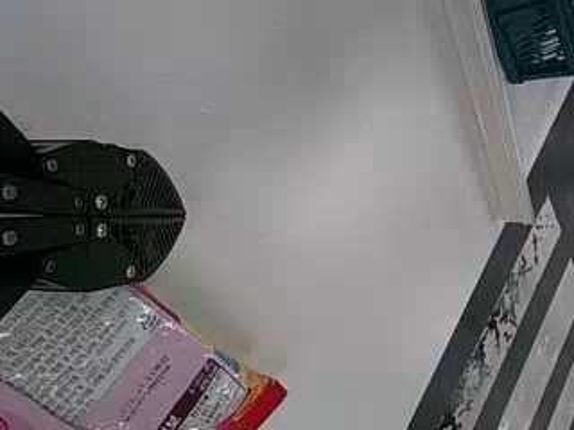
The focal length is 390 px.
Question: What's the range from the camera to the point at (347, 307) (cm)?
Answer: approximately 33.4 cm

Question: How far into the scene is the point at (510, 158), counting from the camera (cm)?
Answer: approximately 40.1 cm

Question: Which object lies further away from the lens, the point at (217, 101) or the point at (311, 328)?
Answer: the point at (311, 328)

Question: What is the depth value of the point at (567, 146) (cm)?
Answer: approximately 241.1 cm

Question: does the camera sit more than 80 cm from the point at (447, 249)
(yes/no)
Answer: no

